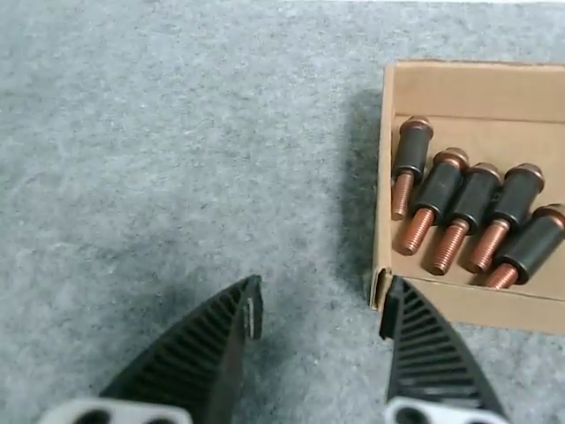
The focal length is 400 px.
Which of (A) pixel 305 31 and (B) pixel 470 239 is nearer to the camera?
(B) pixel 470 239

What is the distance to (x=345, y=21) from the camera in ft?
1.232

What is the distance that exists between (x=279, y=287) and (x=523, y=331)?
0.117m

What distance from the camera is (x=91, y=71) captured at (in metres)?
0.349

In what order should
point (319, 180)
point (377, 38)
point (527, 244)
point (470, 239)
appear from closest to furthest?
point (527, 244)
point (470, 239)
point (319, 180)
point (377, 38)

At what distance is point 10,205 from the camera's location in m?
0.256

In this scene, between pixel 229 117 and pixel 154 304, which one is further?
pixel 229 117

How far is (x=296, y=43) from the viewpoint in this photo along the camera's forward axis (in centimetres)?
35.7

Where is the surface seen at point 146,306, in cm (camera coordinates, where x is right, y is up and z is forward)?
(-7.6, -4.9, 20.6)

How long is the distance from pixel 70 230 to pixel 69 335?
0.069m

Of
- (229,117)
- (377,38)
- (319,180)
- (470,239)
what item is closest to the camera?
(470,239)

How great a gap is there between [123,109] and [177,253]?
0.152 metres

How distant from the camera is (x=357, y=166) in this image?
25.9 centimetres

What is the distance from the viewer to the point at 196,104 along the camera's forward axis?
310 mm

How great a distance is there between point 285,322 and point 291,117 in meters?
0.158

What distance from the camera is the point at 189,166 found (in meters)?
0.268

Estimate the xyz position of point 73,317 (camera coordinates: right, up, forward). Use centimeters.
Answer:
(-11.2, -5.4, 20.5)

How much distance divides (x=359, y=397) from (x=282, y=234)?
0.309ft

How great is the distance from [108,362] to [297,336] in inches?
3.56

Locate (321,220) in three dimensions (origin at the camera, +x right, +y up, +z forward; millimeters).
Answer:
(17, -5, 233)

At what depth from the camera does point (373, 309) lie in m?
0.197

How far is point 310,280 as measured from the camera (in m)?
0.209

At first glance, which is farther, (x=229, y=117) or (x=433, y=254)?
(x=229, y=117)
